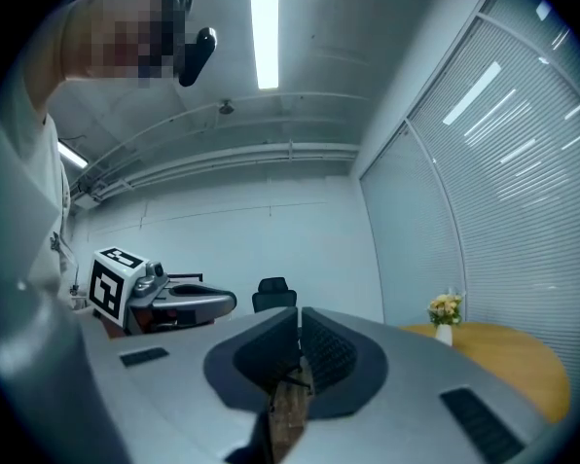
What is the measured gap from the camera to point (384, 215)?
148.3cm

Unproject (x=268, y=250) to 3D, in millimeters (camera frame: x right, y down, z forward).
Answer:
(-298, 250, 1971)

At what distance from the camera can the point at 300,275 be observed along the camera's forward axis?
1.875 m

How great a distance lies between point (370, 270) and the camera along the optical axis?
6.002ft

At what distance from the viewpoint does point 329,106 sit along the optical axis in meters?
1.888

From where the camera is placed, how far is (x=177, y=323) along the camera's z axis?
0.440 ft

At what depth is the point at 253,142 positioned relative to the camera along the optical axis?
2243 mm

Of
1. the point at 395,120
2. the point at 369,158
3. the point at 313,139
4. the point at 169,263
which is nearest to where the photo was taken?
the point at 395,120

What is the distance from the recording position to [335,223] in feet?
6.698

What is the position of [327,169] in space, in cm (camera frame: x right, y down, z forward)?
(61.3, -104.0, 228.5)

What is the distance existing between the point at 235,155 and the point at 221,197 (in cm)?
71.1

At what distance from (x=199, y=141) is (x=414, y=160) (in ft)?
10.454

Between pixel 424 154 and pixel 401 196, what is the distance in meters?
0.458

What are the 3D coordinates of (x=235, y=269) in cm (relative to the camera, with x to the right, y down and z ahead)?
(-74.0, 51.5, 191.4)

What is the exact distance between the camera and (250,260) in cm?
194.3

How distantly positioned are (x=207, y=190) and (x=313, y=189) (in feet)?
5.632

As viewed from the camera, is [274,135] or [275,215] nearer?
[275,215]

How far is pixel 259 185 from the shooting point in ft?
7.277

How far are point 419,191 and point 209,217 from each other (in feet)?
8.475

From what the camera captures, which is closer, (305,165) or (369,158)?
(369,158)

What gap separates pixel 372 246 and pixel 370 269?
1.119ft

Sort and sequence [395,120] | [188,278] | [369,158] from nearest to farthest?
[395,120], [188,278], [369,158]
